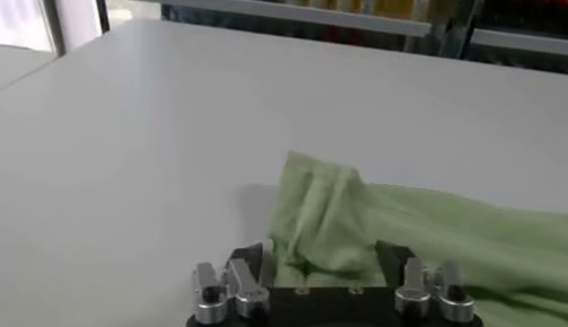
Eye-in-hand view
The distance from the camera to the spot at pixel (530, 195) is 31.5 centimeters.
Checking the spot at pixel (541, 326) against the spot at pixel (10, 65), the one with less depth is the spot at pixel (541, 326).
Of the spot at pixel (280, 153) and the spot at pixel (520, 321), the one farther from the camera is the spot at pixel (280, 153).
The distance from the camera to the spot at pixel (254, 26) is 129.0 centimeters.
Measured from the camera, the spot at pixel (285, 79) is 46.0 centimeters away.
